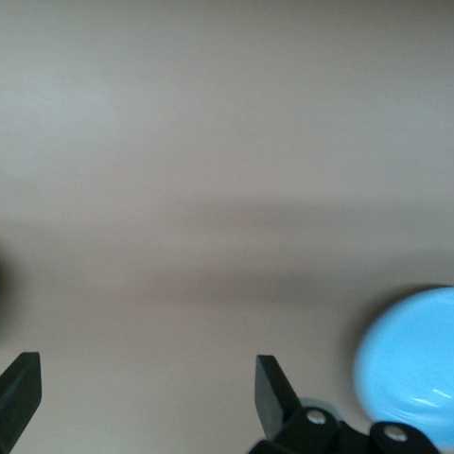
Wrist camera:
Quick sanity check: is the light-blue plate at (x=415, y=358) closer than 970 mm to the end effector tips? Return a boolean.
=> True
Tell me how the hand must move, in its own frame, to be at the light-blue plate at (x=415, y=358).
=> Right 296 mm, then down 124 mm, then forward 248 mm
